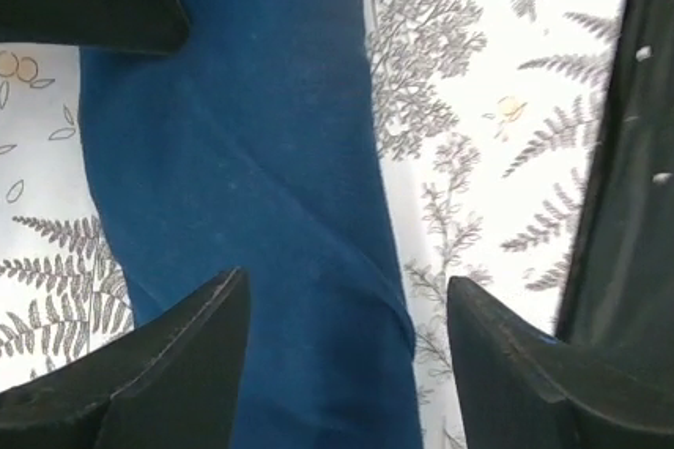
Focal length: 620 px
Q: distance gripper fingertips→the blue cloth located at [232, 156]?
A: About 0.068 m.
